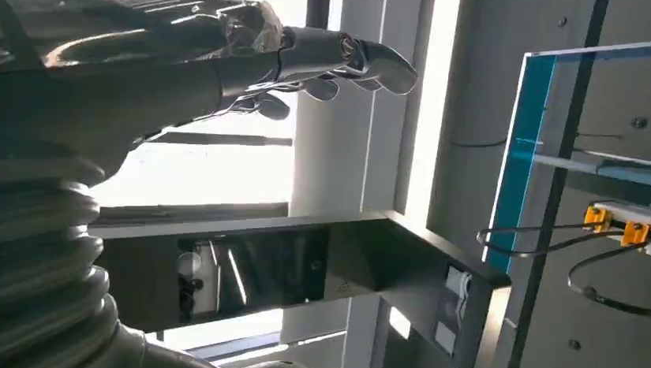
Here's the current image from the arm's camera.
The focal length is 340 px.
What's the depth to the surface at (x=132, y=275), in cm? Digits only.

43.7

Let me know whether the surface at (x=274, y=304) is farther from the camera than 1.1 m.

no

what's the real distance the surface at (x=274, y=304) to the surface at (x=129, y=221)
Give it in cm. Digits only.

232.3

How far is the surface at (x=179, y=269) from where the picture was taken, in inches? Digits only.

18.0

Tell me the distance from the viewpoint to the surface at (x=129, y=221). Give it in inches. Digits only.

95.7

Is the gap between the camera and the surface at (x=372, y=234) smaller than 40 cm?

no

